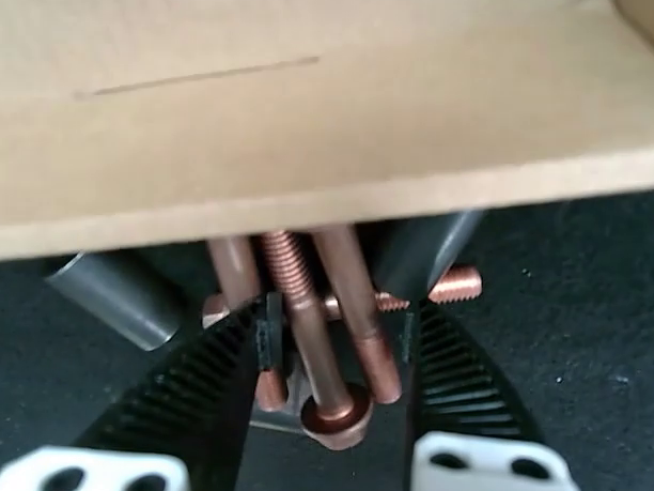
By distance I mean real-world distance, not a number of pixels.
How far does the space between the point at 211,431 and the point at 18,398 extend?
146 mm

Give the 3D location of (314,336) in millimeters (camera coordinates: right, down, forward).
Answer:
(-3, 24, 129)

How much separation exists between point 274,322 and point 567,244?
0.075 m

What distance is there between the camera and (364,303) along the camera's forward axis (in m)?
0.125

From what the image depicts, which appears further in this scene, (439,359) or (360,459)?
(360,459)

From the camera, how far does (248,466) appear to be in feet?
0.646

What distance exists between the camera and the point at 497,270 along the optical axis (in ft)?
0.429

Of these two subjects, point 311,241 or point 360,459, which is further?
point 360,459

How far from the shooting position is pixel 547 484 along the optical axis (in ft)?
0.240

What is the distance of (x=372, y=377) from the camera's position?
0.132 metres

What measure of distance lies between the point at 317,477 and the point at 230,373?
0.117 m

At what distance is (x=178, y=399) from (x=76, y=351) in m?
0.094

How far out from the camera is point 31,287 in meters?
0.147

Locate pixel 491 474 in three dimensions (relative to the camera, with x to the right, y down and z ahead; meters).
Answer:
(0.024, 0.034, 0.073)

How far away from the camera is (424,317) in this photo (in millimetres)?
113

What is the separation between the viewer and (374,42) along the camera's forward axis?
3.81 inches
